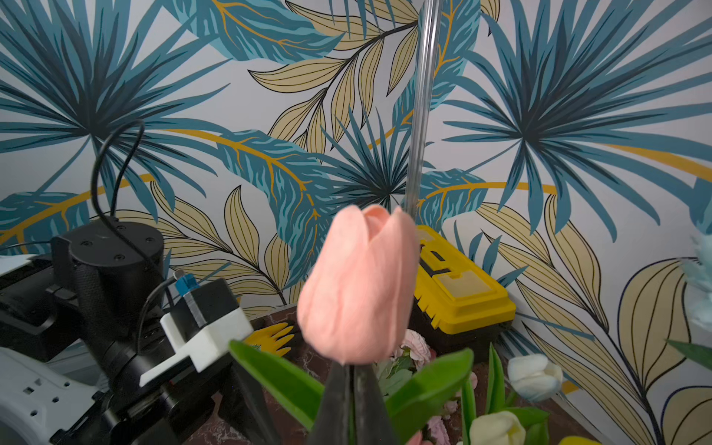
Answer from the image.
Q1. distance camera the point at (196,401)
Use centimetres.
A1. 20.5 cm

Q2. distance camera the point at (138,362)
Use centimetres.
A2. 20.1 cm

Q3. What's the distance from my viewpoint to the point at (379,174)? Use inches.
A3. 30.9 in

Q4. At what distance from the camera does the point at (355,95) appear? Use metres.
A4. 0.660 m

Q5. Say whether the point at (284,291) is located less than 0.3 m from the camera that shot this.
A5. nope

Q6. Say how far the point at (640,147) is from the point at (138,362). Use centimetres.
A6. 68.0 cm

